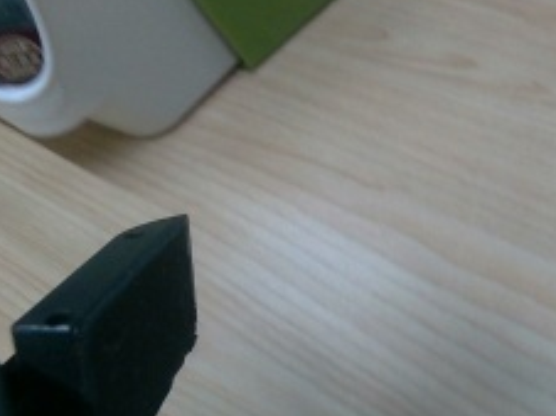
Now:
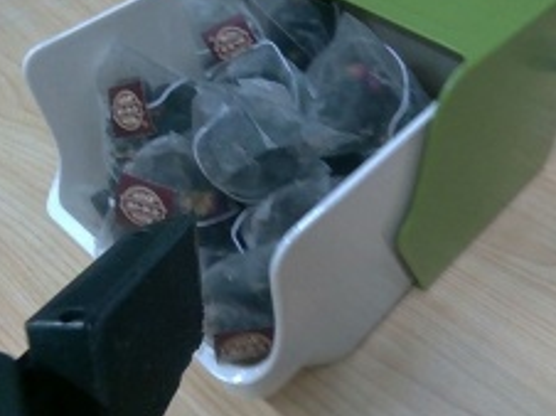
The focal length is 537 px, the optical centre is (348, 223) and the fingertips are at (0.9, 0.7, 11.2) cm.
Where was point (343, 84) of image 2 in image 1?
out of view
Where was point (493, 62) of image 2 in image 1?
out of view
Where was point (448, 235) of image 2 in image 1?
[269, 14]
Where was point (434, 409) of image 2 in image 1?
[258, 158]
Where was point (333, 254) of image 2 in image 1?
out of view
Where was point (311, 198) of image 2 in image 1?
out of view
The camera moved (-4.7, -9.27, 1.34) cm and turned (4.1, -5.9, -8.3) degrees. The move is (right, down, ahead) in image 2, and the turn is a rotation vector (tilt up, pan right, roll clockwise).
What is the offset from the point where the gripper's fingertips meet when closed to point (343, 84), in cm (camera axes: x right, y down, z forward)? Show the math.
Same point in image 1: out of view, so can't triangulate
Depth ~ 18.7 cm
Right of the camera = (x - centre x) * depth / focal length = (343 - 348) * 18.7 / 537 = -0.2 cm
Down from the camera = (y - centre y) * depth / focal length = (84 - 223) * 18.7 / 537 = -4.8 cm
Offset = (right, down, depth) - fingertips = (-0.2, -4.8, 18.7) - (0.9, 0.7, 11.2) = (-1.1, -5.5, 7.5) cm
Between the fingers? no
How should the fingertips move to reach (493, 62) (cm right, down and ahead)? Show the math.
Same point in image 1: out of view, so can't triangulate
Depth ~ 17.2 cm
Right of the camera = (x - centre x) * depth / focal length = (493 - 348) * 17.2 / 537 = 4.6 cm
Down from the camera = (y - centre y) * depth / focal length = (62 - 223) * 17.2 / 537 = -5.2 cm
Offset = (right, down, depth) - fingertips = (4.6, -5.2, 17.2) - (0.9, 0.7, 11.2) = (3.7, -5.9, 6.0) cm
Between the fingers? no
